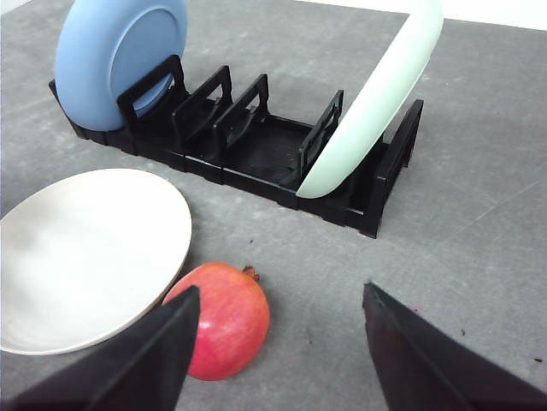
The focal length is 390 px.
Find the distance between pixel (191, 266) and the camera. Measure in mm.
I'd say 359 millimetres.
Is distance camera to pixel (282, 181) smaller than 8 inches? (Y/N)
N
